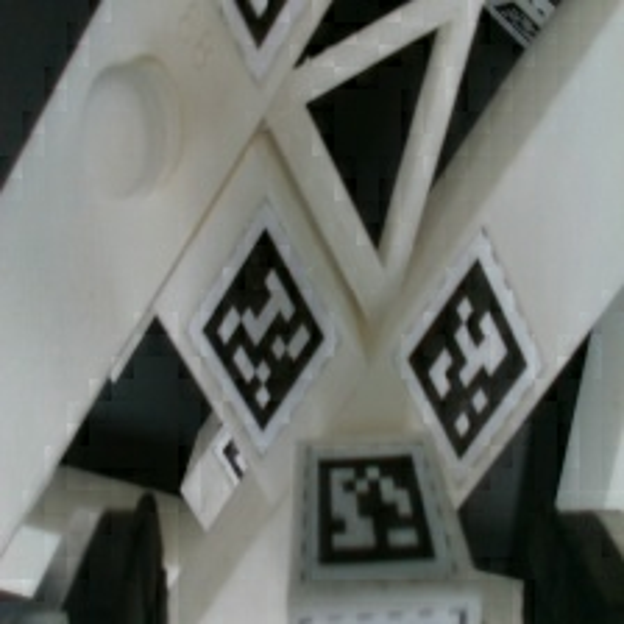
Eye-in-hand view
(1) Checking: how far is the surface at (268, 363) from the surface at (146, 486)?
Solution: about 13.9 cm
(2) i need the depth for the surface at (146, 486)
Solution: about 21.5 cm
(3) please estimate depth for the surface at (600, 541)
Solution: about 7.3 cm
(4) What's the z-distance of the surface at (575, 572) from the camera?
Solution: about 7.1 cm
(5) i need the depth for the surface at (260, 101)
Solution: about 9.4 cm
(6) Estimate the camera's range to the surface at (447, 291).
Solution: about 10.2 cm
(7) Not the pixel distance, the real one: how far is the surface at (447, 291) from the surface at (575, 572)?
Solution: about 4.2 cm
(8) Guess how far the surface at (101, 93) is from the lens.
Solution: about 7.8 cm
